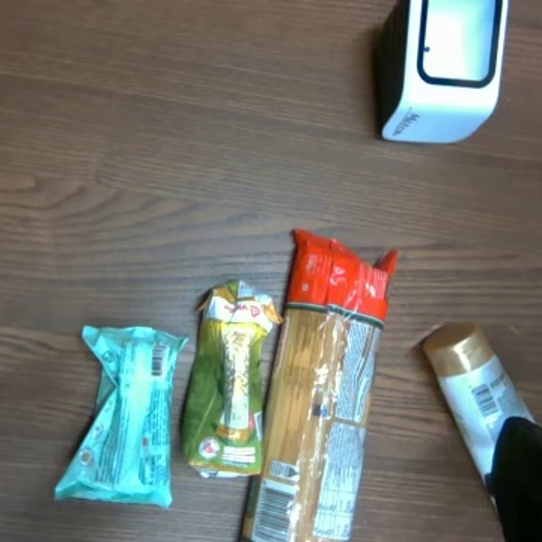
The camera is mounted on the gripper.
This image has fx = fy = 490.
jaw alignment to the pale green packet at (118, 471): 7.7 cm to the left; 20.1 cm down
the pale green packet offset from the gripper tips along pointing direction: 17.2 cm
